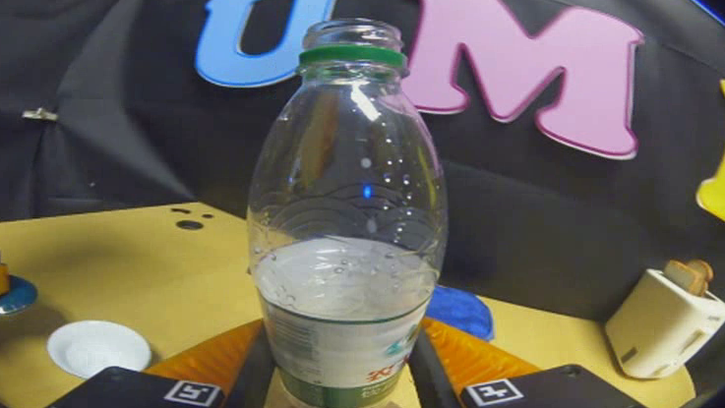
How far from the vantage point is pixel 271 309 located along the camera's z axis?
0.311ft

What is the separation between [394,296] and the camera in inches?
3.48

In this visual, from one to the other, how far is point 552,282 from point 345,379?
484mm

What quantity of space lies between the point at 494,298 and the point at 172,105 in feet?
2.571

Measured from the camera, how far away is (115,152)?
1.649 feet

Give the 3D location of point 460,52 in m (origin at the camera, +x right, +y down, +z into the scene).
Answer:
(0.148, -0.254, 0.359)

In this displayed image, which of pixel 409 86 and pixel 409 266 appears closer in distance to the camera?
pixel 409 266

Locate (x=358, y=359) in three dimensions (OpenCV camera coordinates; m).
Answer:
(0.000, 0.062, 0.093)

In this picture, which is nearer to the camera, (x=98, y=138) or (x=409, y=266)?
(x=409, y=266)

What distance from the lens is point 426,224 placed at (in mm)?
89

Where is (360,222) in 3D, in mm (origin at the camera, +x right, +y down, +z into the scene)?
(-1, 6, 82)

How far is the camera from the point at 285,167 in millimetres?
85

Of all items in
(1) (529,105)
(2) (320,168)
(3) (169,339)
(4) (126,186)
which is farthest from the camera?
(4) (126,186)

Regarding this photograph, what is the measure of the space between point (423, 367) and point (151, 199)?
2.348 ft

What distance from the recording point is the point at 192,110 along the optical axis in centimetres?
52.3

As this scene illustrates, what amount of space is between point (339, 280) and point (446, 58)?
41.5cm

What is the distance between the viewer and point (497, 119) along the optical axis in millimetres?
382

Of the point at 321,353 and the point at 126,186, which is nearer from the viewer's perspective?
the point at 321,353

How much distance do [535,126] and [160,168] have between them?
0.736 meters

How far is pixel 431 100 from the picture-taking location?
0.408 metres

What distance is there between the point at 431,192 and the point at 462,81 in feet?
1.222

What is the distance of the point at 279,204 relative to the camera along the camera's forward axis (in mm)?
85

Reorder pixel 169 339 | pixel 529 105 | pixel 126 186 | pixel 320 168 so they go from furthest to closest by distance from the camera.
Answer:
pixel 126 186 → pixel 529 105 → pixel 169 339 → pixel 320 168
